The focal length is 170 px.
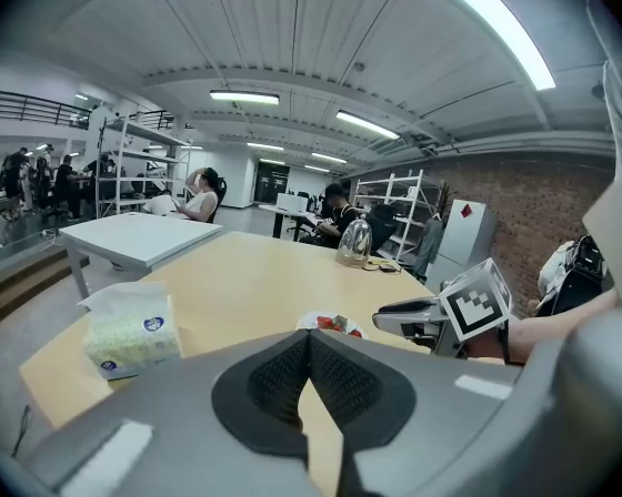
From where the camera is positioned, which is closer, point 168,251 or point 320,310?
point 320,310

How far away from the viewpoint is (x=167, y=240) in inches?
21.88

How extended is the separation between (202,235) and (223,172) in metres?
5.05

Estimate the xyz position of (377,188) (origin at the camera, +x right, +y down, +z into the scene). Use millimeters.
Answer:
(1913, -1749, 4521)

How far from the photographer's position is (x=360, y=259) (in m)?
0.73

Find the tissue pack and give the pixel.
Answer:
[126, 333]

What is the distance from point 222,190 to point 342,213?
1339mm

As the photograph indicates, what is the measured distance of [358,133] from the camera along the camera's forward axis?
3.52 m

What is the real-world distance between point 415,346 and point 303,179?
5.13 m

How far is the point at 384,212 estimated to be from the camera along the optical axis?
1.35m

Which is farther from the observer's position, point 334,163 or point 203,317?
point 334,163

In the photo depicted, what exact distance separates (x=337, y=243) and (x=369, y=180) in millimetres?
4108

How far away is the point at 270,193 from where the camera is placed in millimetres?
4822

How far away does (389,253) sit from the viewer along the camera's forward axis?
144.08 inches

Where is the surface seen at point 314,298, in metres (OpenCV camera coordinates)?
(0.011, 0.138, 0.445)

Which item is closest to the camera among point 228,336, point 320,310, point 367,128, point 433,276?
point 228,336

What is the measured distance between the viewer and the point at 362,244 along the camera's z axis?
69.9 cm

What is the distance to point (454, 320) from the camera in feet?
0.48
